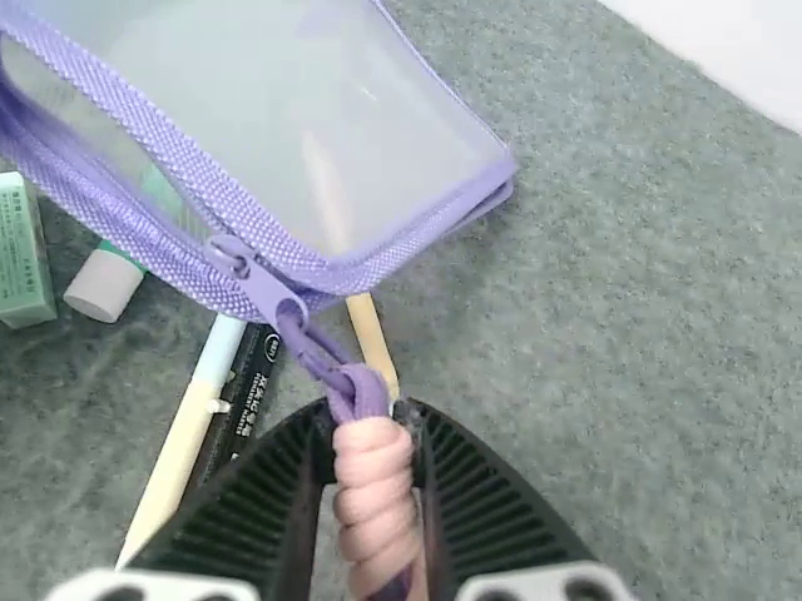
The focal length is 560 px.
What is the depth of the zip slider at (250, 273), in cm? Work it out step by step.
True span ≈ 3.2 cm
Endpoints: (213, 235), (303, 329)
Apparent span = √((303 − 213)² + (329 − 235)²) = 130 px
Distance = focal length × true span ÷ apparent span = 560 × 3.2 ÷ 130 = 13.8 cm
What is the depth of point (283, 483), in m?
0.097
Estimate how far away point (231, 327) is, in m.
0.223
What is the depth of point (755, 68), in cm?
38.8
